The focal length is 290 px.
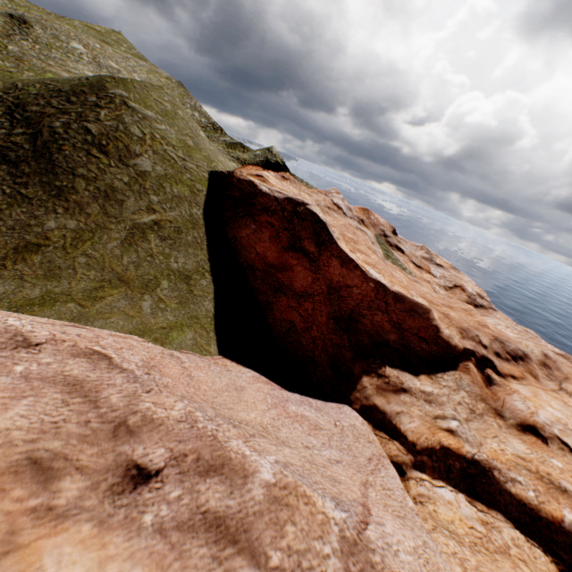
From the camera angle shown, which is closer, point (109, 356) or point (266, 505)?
point (266, 505)

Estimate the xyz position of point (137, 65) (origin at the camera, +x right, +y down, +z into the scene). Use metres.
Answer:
(-26.00, -38.49, 49.97)

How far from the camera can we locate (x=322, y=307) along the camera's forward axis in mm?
20328

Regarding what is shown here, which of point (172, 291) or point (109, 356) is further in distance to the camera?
point (172, 291)

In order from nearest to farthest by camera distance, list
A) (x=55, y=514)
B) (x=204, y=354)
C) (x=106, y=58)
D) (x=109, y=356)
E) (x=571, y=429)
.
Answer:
1. (x=55, y=514)
2. (x=109, y=356)
3. (x=204, y=354)
4. (x=571, y=429)
5. (x=106, y=58)

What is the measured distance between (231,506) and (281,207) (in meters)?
18.8

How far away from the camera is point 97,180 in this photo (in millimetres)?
18266

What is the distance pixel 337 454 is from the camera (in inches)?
539

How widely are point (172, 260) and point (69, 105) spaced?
13.8 metres

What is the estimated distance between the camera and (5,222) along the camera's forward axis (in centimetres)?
1525

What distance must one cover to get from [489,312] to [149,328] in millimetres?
38453

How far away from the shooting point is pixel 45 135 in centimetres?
1833

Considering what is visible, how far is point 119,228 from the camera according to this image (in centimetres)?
1791

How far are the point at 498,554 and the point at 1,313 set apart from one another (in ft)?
83.3

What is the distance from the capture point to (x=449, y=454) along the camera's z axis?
16.7m

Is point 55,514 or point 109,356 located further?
point 109,356

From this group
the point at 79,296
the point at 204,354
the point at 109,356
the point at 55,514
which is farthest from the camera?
the point at 204,354

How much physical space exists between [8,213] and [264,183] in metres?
16.6

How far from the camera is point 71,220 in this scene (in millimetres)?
16547

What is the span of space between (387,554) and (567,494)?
1429 cm

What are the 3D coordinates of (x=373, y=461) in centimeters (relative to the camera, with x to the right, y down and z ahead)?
(454, 914, 1489)

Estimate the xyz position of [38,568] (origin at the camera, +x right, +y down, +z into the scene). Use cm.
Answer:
(-632, 724, 732)

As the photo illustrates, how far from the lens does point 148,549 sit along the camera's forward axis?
26.4 feet
